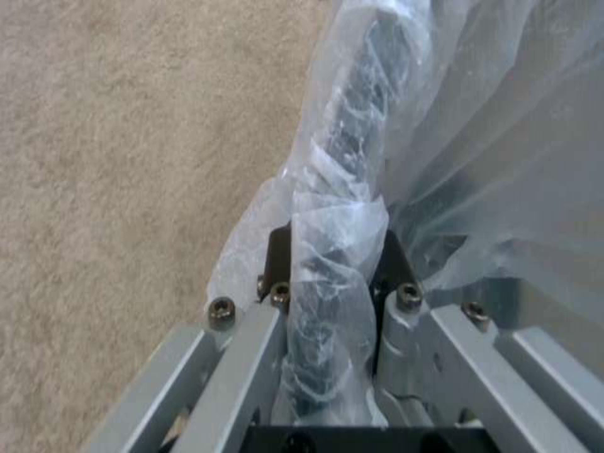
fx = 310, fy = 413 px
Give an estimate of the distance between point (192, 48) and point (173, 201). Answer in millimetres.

136 millimetres

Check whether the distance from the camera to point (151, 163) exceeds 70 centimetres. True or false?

false

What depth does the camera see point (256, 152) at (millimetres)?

333 millimetres

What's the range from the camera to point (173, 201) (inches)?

12.8 inches

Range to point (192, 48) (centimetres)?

34.7 centimetres

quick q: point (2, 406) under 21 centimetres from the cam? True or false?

false

